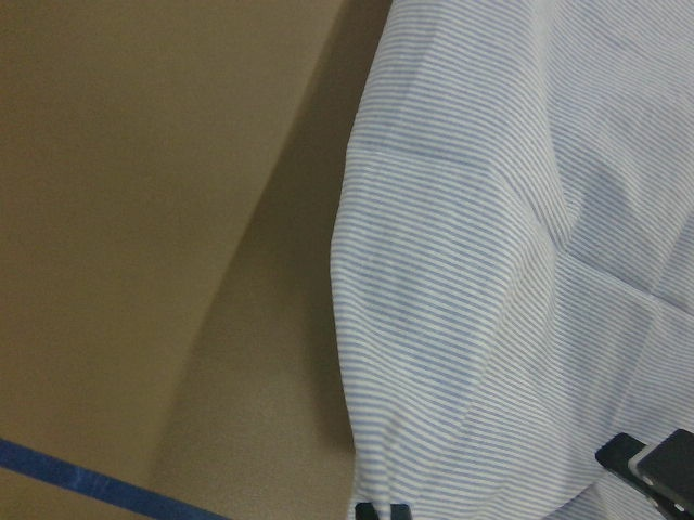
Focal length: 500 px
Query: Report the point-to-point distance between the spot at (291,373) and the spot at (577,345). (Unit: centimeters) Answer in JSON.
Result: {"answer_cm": 14.1}
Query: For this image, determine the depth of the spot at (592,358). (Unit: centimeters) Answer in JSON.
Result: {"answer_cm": 25.1}
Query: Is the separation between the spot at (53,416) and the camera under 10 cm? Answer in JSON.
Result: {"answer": false}
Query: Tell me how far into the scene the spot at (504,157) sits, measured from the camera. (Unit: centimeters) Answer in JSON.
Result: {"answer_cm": 20.5}
